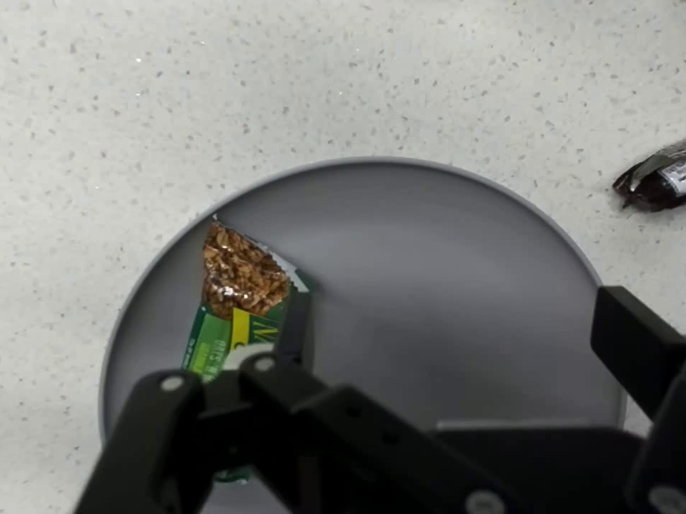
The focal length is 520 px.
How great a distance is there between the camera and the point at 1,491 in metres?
0.282

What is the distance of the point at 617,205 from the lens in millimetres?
259

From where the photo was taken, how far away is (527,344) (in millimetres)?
271

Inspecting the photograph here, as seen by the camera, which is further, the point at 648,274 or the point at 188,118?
the point at 648,274

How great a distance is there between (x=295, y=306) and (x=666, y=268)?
21.9 cm

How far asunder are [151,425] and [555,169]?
0.222 meters

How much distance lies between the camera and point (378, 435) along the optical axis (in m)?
0.087

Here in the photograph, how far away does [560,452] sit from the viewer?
0.295ft

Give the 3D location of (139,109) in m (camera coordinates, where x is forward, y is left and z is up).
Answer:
(0.238, 0.092, 0.067)

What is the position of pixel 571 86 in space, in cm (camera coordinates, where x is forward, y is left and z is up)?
(24.4, -10.8, 8.1)

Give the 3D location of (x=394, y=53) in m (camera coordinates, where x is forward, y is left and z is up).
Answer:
(0.237, -0.023, 0.092)

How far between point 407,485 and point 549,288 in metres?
0.215

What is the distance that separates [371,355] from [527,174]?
0.120 metres

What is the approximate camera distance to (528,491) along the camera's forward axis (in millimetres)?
82

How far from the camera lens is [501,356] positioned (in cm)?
27.2

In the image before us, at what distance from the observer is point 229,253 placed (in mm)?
237

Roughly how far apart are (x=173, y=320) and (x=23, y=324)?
0.238 ft

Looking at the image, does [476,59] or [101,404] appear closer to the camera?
[476,59]

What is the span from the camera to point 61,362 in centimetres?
26.6

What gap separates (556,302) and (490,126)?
0.315 ft
